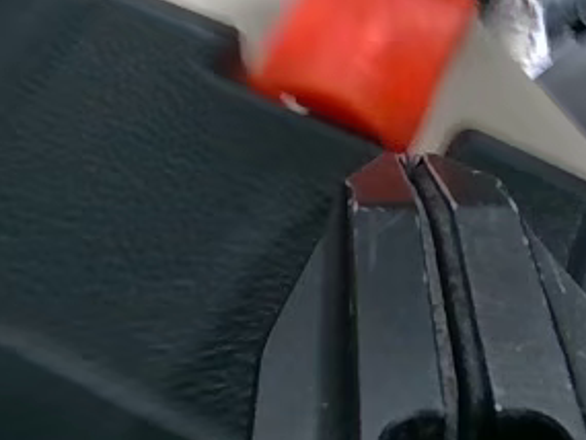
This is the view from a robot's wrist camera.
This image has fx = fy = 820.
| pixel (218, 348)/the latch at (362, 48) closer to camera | Pixel (218, 348). |
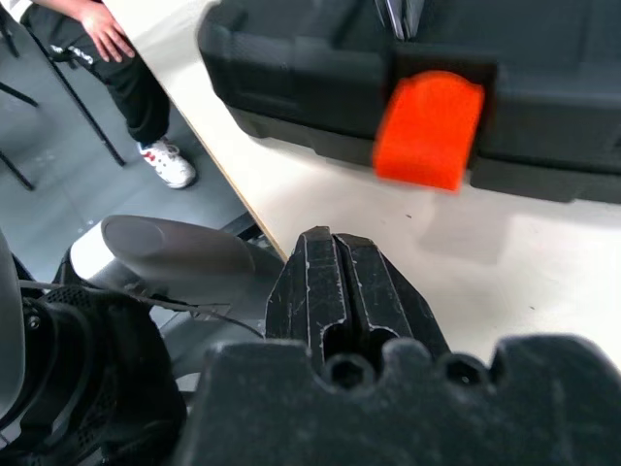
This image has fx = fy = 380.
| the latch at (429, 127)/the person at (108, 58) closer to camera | The latch. |
